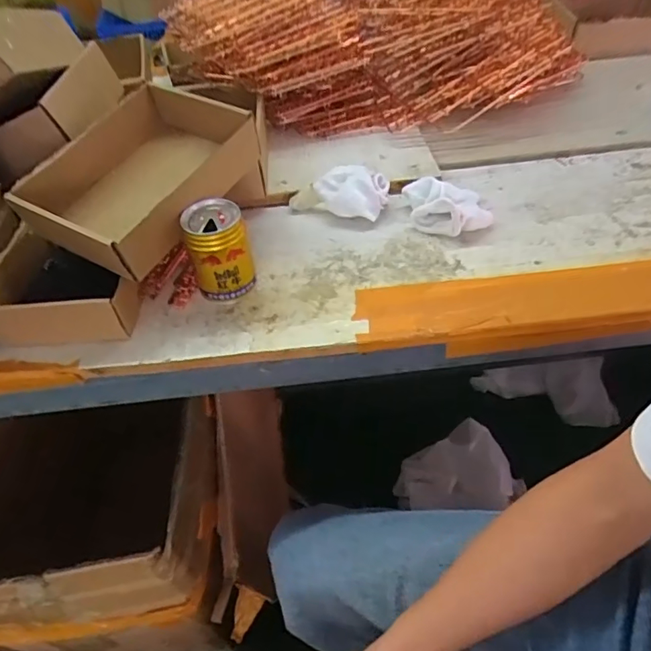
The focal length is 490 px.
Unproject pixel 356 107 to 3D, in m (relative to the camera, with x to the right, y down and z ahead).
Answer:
(0.045, -0.318, 0.716)

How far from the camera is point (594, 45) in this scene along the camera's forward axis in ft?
2.653

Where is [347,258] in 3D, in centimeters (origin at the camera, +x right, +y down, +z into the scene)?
(2.5, -7.7, 56.4)

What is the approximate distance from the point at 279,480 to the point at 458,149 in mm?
670

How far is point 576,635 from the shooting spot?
0.393 meters

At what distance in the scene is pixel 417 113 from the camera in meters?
0.679

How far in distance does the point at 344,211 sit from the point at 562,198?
10.72 inches

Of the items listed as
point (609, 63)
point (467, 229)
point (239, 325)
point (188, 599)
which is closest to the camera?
point (239, 325)

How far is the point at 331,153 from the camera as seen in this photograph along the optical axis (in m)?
0.690

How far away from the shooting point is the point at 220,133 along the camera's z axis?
0.583 meters

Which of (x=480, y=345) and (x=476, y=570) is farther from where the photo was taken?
(x=480, y=345)

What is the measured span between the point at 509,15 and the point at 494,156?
17.9cm

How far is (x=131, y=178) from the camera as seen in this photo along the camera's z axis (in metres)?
0.576

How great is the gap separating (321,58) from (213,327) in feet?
1.383

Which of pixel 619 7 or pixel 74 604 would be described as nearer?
pixel 74 604

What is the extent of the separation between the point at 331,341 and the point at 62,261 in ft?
1.074

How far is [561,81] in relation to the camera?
0.753m

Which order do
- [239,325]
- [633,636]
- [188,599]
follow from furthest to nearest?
[188,599]
[239,325]
[633,636]

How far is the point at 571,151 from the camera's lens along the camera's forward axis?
66.1cm

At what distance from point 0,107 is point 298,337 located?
15.81 inches

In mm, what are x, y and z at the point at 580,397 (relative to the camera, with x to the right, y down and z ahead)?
(581, 164, 1118)

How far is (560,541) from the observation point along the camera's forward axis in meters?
0.377
